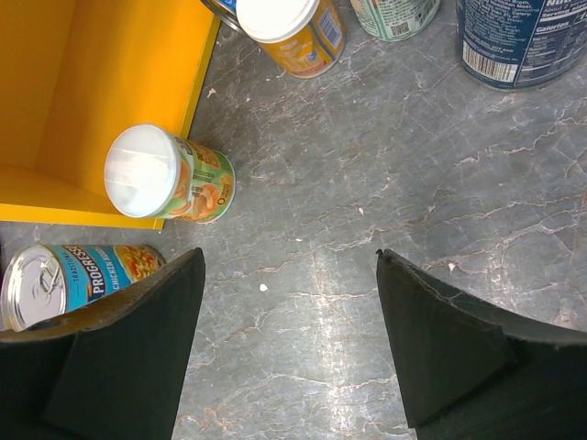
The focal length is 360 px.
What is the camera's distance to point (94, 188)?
1.328 ft

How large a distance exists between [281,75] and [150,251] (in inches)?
8.59

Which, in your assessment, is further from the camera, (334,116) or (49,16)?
(49,16)

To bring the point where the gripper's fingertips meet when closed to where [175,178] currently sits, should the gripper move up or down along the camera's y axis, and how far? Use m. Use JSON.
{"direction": "up", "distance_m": 0.049}

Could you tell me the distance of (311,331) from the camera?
30.1 centimetres

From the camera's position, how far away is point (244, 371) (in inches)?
12.79

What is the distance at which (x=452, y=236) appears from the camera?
10.27 inches

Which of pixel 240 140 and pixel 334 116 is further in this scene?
pixel 240 140

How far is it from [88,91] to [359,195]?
0.350m

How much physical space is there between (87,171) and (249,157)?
212mm

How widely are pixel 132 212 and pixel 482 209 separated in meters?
0.263

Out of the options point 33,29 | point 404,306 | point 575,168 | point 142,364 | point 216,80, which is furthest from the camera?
point 33,29

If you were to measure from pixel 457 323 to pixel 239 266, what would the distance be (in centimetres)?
27.0

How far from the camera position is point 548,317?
0.233m

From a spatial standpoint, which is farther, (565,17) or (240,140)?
(240,140)

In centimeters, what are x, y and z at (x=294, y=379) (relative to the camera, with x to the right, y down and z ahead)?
(0.1, 13.5, 30.4)

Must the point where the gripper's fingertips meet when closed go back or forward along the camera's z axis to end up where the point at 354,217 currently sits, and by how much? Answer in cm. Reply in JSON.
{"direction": "forward", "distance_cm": 14.3}

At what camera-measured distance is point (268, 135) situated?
33.1cm

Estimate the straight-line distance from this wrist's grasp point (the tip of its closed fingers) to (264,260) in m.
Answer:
0.177

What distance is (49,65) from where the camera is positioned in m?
0.437

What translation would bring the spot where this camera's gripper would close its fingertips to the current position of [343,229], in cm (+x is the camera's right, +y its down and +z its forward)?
(4.3, -1.0, 14.6)

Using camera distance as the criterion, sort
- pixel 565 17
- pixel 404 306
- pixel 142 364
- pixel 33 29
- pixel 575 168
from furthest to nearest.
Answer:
pixel 33 29 → pixel 575 168 → pixel 565 17 → pixel 404 306 → pixel 142 364

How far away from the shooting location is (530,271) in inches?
9.42

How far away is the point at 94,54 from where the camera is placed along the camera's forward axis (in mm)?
420

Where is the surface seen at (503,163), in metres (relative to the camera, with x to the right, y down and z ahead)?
(0.148, -0.041, 0.250)

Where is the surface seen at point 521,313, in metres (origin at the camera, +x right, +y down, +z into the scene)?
(0.154, 0.062, 0.240)

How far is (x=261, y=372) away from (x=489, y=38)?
11.76 inches
